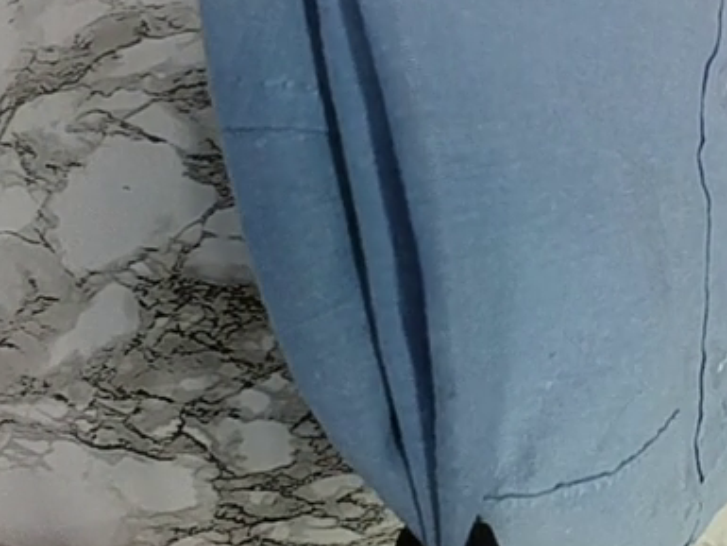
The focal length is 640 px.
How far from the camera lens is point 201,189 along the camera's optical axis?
0.207 meters

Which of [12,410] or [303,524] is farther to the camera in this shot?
[303,524]

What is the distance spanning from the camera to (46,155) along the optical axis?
19.7cm

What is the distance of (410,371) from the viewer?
104 millimetres

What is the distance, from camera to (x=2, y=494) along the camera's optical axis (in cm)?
21.6

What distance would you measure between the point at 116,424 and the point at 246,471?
2.00 inches

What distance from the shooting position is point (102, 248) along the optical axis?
0.675ft

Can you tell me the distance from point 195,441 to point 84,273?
0.233ft

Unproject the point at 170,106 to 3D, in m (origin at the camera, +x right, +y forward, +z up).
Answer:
(-0.065, 0.201, 0.054)

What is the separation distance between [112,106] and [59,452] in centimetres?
12.6

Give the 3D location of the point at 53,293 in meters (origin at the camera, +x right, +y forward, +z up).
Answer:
(-0.108, 0.206, -0.009)

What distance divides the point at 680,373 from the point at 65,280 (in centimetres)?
21.3

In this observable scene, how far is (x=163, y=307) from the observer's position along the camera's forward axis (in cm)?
21.2

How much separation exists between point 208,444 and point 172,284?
0.060 m

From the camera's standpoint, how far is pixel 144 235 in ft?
0.679

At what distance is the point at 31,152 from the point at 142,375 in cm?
8.6

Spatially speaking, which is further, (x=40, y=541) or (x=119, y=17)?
(x=40, y=541)

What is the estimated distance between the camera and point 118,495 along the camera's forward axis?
222mm

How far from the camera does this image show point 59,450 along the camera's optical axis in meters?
0.216

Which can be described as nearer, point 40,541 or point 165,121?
point 165,121

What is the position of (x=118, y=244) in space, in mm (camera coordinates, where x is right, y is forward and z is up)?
(-84, 206, 8)
